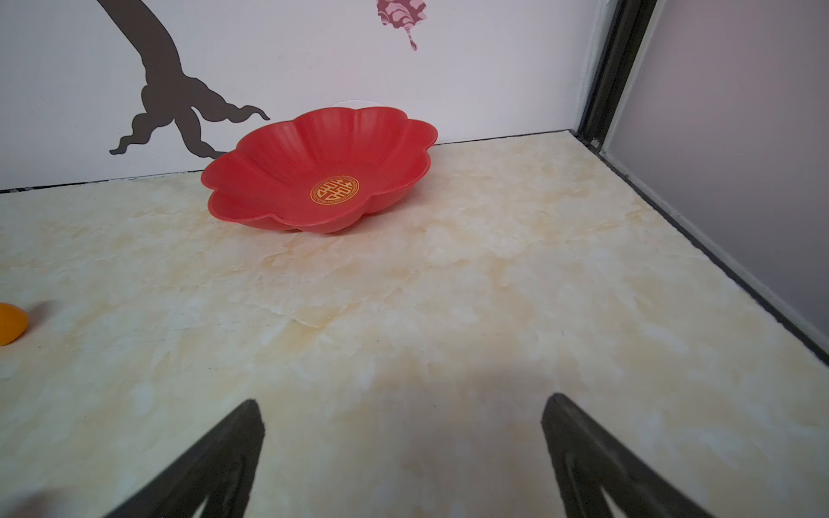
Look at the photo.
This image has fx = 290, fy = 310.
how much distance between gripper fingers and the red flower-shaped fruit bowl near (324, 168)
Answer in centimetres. 35.4 cm
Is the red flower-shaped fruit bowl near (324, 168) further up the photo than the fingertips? yes
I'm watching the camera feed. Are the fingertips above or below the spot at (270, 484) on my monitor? above
